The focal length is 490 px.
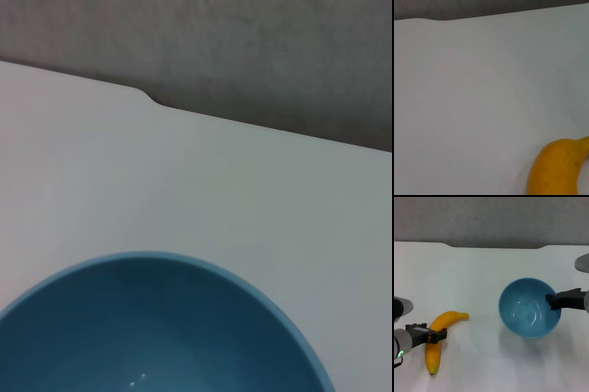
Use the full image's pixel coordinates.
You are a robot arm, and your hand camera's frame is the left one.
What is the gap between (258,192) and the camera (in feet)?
1.467

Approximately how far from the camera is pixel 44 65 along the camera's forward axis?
2.236ft

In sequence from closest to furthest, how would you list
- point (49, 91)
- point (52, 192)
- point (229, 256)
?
point (229, 256) → point (52, 192) → point (49, 91)

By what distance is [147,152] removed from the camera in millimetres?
514

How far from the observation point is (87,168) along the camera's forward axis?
1.647 ft

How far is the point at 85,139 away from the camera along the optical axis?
1.786 ft

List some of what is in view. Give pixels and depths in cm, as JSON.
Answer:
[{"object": "worktop", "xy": [227, 189], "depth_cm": 45.6}]

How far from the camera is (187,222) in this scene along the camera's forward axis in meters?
0.426

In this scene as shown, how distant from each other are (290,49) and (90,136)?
23.1cm

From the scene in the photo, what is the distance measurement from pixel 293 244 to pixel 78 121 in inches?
12.07

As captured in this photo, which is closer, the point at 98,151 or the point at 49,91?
the point at 98,151

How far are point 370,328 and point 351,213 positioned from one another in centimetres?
11.3

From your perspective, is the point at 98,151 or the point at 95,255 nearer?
the point at 95,255

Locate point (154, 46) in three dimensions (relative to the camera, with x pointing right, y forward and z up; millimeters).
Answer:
(-48, 568, 170)

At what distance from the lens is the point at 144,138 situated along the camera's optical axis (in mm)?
534

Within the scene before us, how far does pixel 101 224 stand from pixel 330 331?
0.694ft

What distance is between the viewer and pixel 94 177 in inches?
19.29

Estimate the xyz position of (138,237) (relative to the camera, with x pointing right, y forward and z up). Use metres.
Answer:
(-0.049, 0.418, -0.035)
